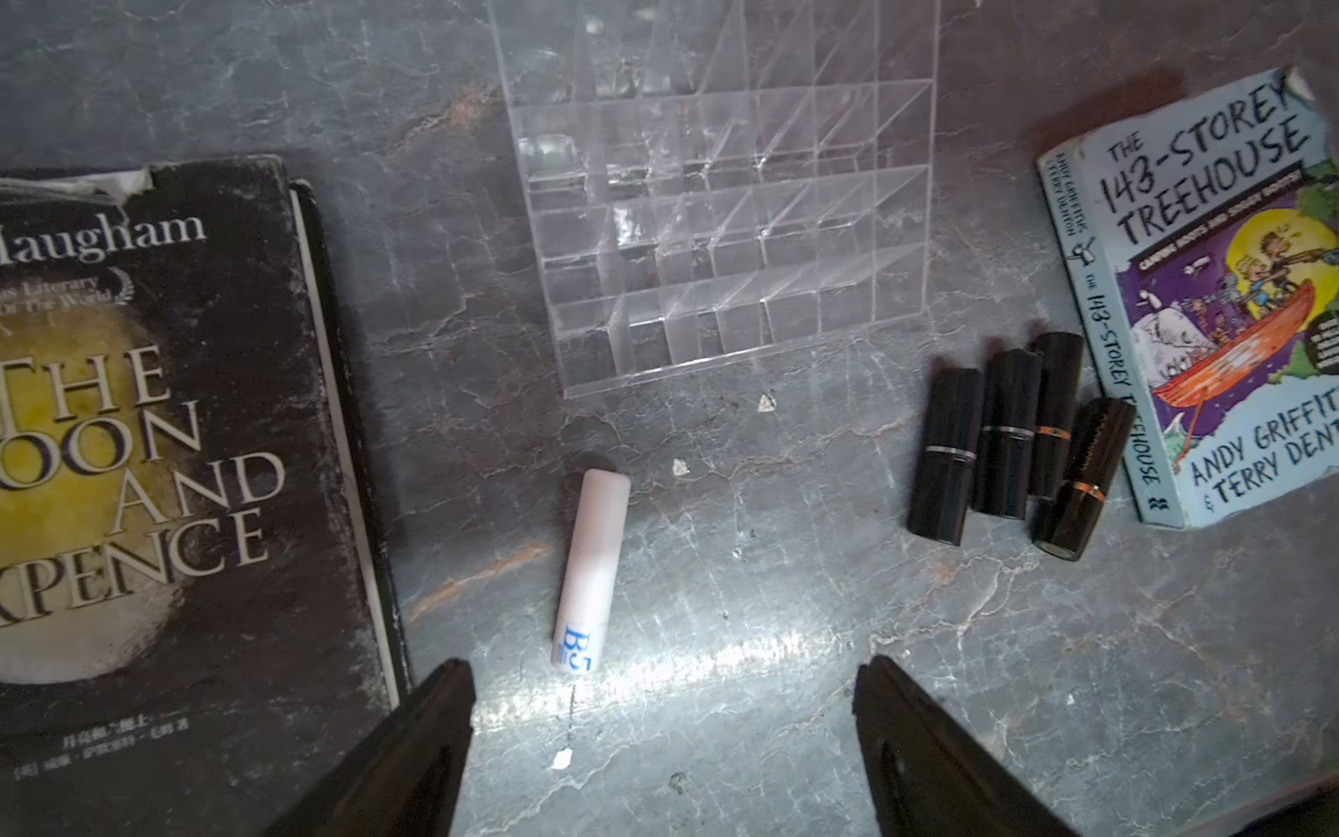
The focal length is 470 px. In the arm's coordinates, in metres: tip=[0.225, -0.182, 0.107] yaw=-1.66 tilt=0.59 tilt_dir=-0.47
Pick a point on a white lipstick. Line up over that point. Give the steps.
White lipstick: at (591, 573)
Where the gripper would land: (611, 578)
Error right in the picture: about -0.008 m
Error up in the picture: about 0.001 m
Picture right, in the arm's axes = (cos(yaw), sin(yaw)) = (cos(-1.66), sin(-1.66)) = (-0.089, -0.996)
Picture up, in the arm's axes = (-sin(yaw), cos(yaw)) = (0.996, -0.089)
Move = error right * picture right + error up * picture up = -0.008 * (-0.089, -0.996) + 0.001 * (0.996, -0.089) = (0.002, 0.008) m
New position = tip + move = (0.225, -0.182) + (0.002, 0.008) = (0.227, -0.174) m
Length of the move = sqrt(0.002^2 + 0.008^2) = 0.008 m
Lined up before the move (within 0.02 m)? 0.008 < 0.02, so yes
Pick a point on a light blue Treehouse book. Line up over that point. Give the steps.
Light blue Treehouse book: at (1218, 291)
Where the gripper would land: (611, 578)
Error right in the picture: about 0.312 m
Error up in the picture: about 0.119 m
Picture right, in the arm's axes = (cos(yaw), sin(yaw)) = (cos(-1.66), sin(-1.66)) = (-0.089, -0.996)
Picture up, in the arm's axes = (-sin(yaw), cos(yaw)) = (0.996, -0.089)
Move = error right * picture right + error up * picture up = 0.312 * (-0.089, -0.996) + 0.119 * (0.996, -0.089) = (0.091, -0.321) m
New position = tip + move = (0.225, -0.182) + (0.091, -0.321) = (0.316, -0.503) m
Length of the move = sqrt(0.091^2 + (-0.321)^2) = 0.334 m
Lined up before the move (within 0.02 m)? 0.334 >= 0.02, so no
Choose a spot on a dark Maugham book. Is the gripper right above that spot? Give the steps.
Dark Maugham book: at (144, 434)
Where the gripper would land: (611, 578)
Error right in the picture: about -0.143 m
Error up in the picture: about 0.049 m
Picture right, in the arm's axes = (cos(yaw), sin(yaw)) = (cos(-1.66), sin(-1.66)) = (-0.089, -0.996)
Picture up, in the arm's axes = (-sin(yaw), cos(yaw)) = (0.996, -0.089)
Move = error right * picture right + error up * picture up = -0.143 * (-0.089, -0.996) + 0.049 * (0.996, -0.089) = (0.062, 0.138) m
New position = tip + move = (0.225, -0.182) + (0.062, 0.138) = (0.287, -0.044) m
Length of the move = sqrt(0.062^2 + 0.138^2) = 0.151 m
Lined up (within 0.02 m)? 0.151 >= 0.02, so no
